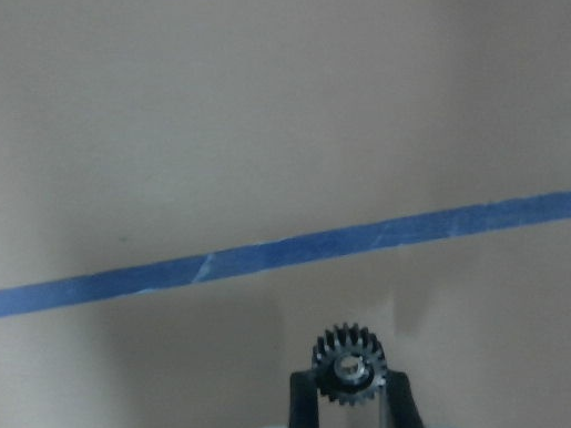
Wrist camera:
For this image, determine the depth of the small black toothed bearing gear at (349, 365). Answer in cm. 15.6 centimetres
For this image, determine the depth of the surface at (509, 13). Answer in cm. 16.0 centimetres
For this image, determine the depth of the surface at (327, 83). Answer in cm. 16.8 centimetres
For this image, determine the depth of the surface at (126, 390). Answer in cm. 19.6 centimetres
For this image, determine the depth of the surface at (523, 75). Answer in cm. 16.4 centimetres
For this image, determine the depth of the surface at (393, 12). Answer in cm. 16.2 centimetres
